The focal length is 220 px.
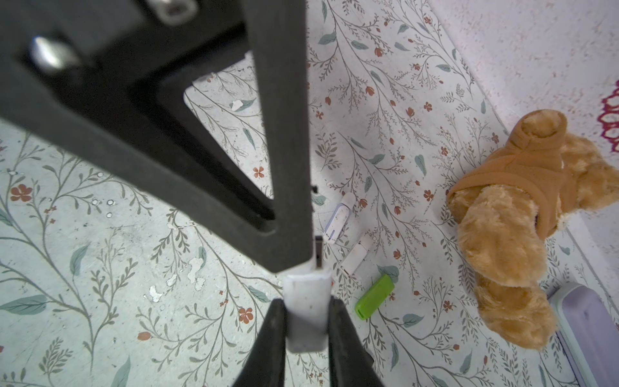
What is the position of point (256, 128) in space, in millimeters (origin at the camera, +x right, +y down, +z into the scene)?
(-63, -72, 272)

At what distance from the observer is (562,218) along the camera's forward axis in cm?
26.3

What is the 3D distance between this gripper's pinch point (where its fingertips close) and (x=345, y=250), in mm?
183

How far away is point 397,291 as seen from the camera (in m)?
0.279

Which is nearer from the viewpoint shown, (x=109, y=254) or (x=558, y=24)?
(x=109, y=254)

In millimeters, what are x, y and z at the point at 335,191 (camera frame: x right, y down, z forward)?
(38, 2, 284)

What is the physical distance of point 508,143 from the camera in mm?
281

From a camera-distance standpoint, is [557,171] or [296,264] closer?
[296,264]

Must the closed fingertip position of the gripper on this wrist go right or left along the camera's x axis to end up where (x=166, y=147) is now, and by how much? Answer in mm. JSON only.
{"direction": "left", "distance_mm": 35}

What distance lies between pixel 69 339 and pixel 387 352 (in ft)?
1.044

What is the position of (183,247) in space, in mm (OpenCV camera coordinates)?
(-128, 56, 225)

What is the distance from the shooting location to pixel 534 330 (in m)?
0.224

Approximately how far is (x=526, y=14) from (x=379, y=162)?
0.342 meters

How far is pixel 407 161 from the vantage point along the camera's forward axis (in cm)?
32.6

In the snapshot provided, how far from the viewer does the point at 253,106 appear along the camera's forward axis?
0.277 m

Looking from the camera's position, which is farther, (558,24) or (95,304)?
(558,24)

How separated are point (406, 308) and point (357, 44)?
14.44 inches

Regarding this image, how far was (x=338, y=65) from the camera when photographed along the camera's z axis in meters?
0.327

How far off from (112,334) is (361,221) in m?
0.278

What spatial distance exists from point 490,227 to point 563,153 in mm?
176

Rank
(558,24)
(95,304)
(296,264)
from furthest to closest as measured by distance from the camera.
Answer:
(558,24) > (95,304) > (296,264)

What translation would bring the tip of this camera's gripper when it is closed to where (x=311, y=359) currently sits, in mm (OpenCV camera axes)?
(4, 122, 141)

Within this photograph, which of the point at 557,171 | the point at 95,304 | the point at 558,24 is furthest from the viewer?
the point at 558,24

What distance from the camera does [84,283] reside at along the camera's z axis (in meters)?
0.198

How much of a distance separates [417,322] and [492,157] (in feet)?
0.769

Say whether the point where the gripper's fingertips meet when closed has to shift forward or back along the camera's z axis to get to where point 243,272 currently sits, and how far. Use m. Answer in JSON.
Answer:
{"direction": "forward", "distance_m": 0.140}

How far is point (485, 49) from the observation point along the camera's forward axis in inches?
15.84
